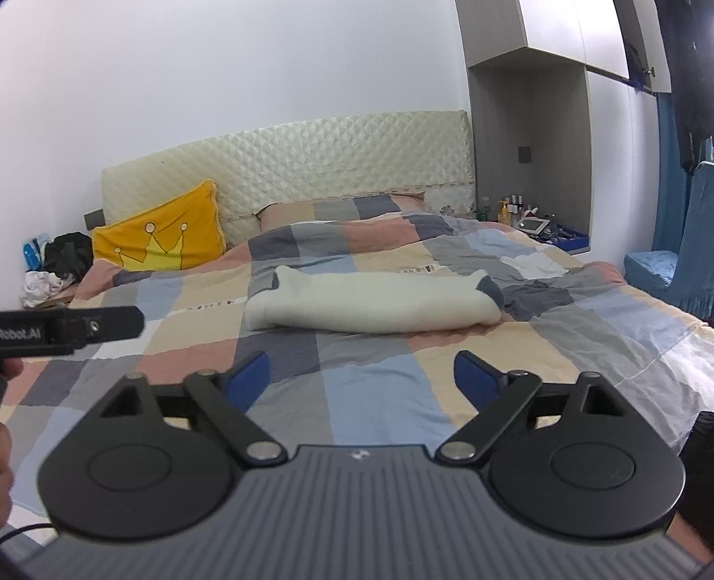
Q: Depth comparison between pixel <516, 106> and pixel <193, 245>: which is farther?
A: Farther: pixel <516, 106>
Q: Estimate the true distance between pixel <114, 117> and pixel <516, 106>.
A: About 205.8 cm.
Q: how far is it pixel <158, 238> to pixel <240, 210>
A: ~37.3 cm
